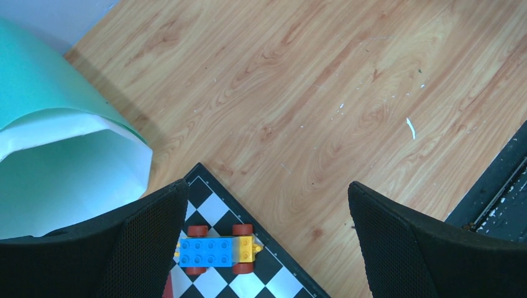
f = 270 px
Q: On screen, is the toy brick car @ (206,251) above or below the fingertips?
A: The toy brick car @ (206,251) appears below the fingertips in the photo.
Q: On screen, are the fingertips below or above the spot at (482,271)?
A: In the picture, the fingertips are above the spot at (482,271).
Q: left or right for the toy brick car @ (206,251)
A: From what I can see, left.
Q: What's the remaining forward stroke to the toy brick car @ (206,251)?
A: Around 2.7 centimetres forward.
